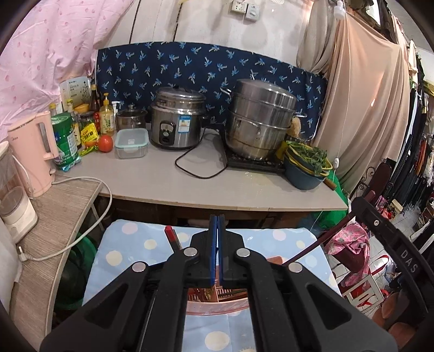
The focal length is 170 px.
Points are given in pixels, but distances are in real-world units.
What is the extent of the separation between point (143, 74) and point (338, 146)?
50.55 inches

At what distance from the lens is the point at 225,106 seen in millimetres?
936

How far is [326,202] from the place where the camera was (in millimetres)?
648

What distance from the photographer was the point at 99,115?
2.134 feet

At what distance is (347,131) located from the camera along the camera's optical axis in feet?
2.808

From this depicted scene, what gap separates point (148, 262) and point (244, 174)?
1.632ft

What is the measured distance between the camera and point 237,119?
637 mm

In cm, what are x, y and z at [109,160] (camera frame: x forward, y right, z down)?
(58.4, -44.2, -6.4)

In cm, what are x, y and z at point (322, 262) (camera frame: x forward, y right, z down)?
(40.3, 33.8, 28.2)

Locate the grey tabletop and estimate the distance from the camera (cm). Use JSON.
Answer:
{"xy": [189, 184], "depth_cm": 56.9}

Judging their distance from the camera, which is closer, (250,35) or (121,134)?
(121,134)

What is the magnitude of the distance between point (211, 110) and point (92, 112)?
678 millimetres

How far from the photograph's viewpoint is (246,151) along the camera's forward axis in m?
0.691

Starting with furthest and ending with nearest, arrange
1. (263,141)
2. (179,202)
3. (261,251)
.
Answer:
(263,141)
(179,202)
(261,251)

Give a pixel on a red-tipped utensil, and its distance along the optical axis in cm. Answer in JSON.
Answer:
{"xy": [171, 235], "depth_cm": 17.4}

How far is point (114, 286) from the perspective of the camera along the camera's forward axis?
0.159 feet

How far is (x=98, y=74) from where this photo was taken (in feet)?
2.229

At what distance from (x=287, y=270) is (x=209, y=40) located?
109.9 cm

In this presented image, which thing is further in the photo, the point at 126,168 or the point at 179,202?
the point at 126,168
